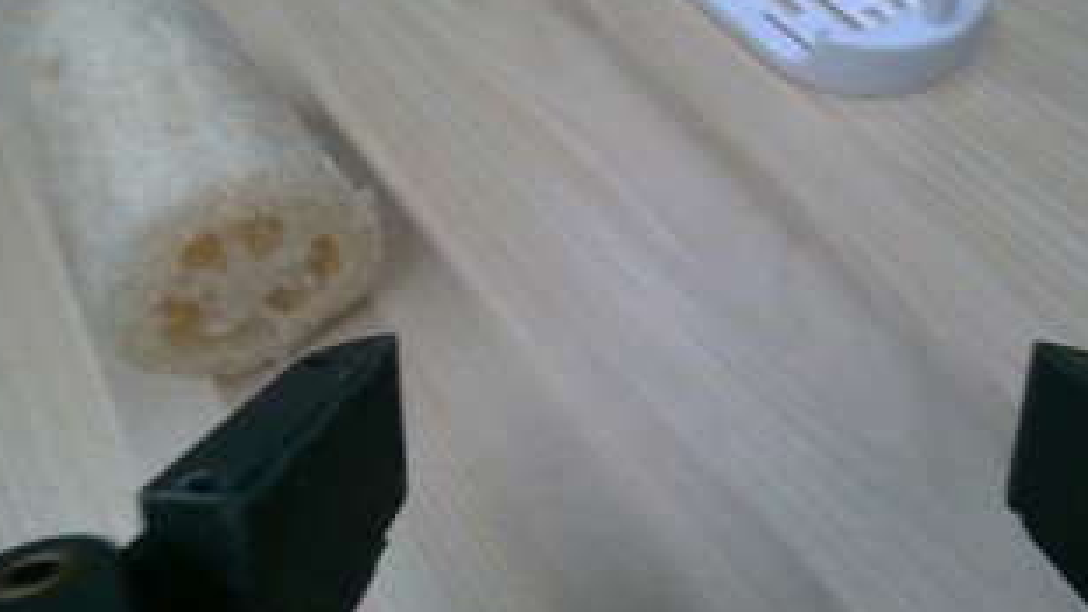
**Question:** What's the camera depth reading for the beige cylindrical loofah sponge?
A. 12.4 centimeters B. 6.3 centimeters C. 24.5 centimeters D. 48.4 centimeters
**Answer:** A

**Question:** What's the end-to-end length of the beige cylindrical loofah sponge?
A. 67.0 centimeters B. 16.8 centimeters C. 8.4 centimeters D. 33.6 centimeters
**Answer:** C

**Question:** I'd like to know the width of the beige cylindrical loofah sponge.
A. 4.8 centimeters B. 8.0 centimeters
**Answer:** A

